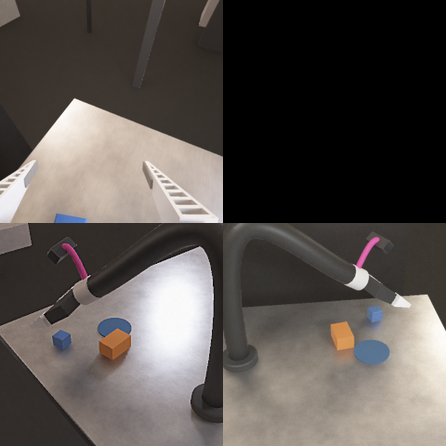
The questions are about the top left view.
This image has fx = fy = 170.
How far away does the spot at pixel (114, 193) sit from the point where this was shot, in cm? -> Approximately 21.4 centimeters.
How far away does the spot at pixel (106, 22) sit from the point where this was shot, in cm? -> Approximately 240.8 centimeters.
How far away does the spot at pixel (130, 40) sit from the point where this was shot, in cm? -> Approximately 214.7 centimeters.
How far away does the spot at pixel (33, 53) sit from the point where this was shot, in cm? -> Approximately 185.1 centimeters.
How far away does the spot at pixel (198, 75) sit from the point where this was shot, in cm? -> Approximately 179.5 centimeters.
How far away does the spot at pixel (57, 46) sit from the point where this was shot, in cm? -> Approximately 196.0 centimeters.
